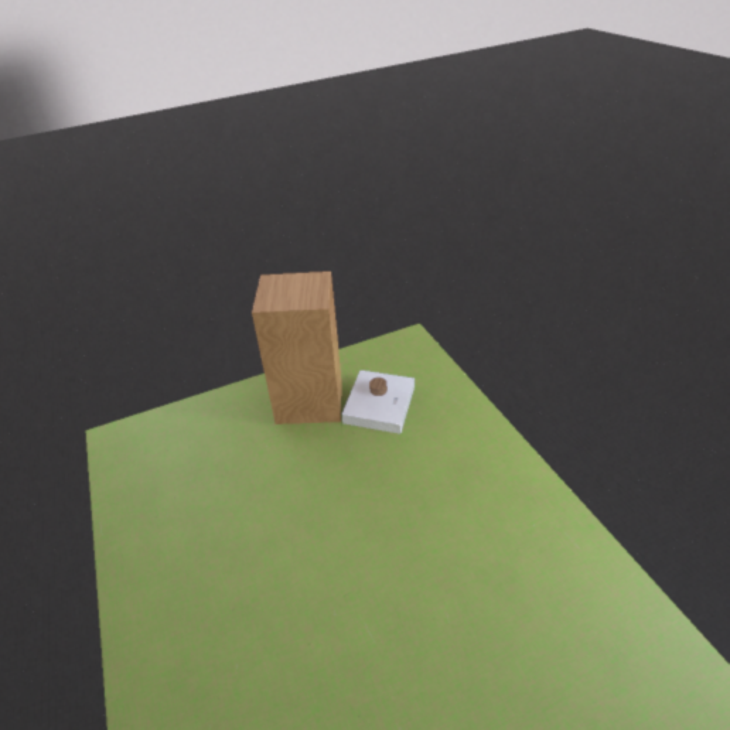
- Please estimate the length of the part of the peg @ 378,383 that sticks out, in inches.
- 0.7 inches
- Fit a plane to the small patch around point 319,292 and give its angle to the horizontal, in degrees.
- 0 deg
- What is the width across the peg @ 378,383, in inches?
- 1.2 inches
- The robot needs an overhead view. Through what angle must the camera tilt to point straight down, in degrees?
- 49 deg
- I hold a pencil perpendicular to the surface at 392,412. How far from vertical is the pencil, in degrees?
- 1 deg
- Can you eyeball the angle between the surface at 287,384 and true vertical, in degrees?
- 0 deg
